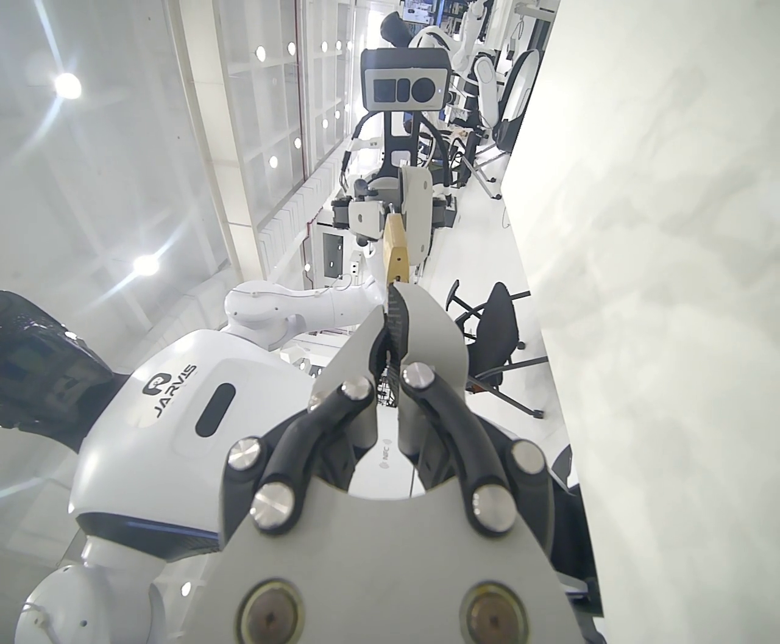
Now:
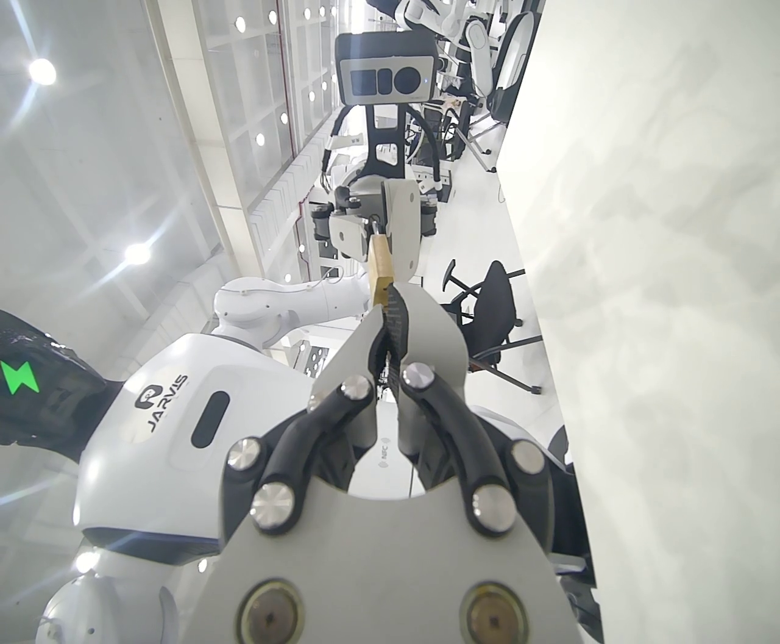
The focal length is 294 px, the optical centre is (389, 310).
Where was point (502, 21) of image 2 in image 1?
[509, 58]
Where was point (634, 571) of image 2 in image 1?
[639, 571]
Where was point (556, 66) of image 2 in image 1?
[558, 95]
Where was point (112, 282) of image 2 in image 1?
[119, 293]
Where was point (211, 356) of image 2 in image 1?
[220, 349]
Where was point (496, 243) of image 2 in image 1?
[499, 265]
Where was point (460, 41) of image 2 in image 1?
[469, 76]
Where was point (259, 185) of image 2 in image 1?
[270, 205]
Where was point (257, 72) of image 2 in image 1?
[274, 99]
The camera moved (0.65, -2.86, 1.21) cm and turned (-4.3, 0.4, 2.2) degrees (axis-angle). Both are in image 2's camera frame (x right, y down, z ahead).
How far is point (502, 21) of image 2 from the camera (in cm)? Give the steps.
In image 1: (509, 58)
Lens distortion: too large to triangulate
Depth by eye ≈ 224.5 cm
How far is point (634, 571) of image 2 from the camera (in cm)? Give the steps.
In image 1: (639, 571)
Lens distortion: too large to triangulate
Depth by eye ≈ 22.3 cm
